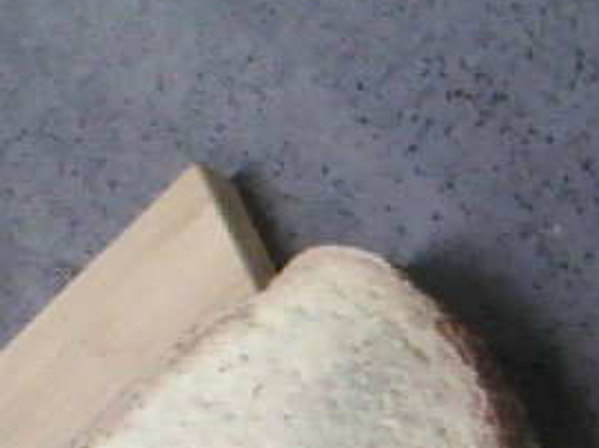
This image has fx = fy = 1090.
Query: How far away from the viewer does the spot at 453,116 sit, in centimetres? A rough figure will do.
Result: About 28 centimetres
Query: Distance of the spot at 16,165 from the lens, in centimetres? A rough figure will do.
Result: About 42 centimetres
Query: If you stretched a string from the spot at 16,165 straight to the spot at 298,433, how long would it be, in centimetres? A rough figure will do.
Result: About 24 centimetres
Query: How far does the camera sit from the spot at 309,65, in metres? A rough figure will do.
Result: About 0.33 metres
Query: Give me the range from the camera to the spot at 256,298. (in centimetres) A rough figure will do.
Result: About 24 centimetres
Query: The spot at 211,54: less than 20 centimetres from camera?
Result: No
